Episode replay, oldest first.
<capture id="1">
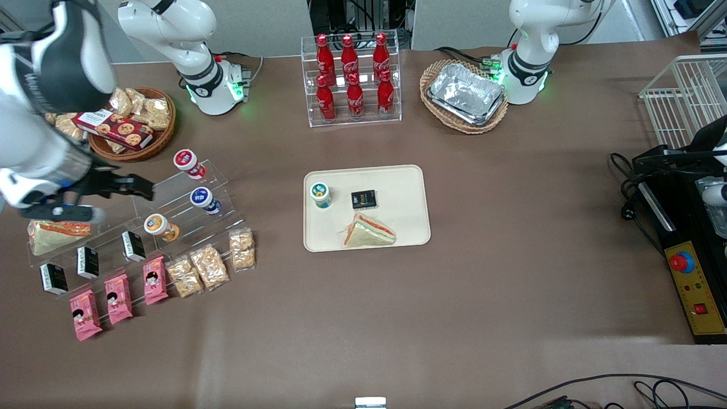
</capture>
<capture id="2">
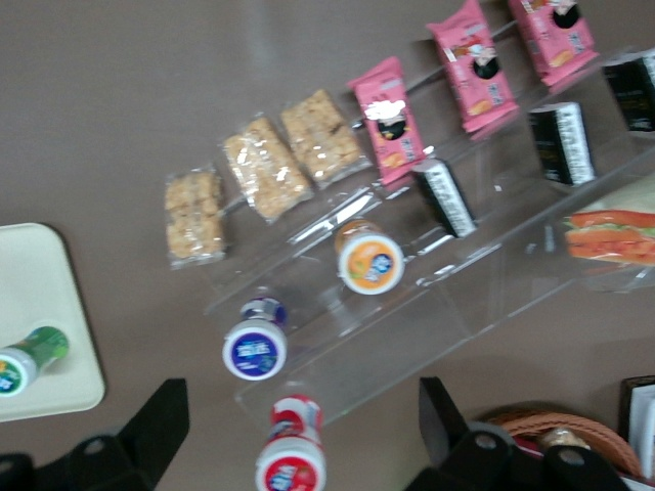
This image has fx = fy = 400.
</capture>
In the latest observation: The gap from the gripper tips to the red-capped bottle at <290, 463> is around 20.4 centimetres.
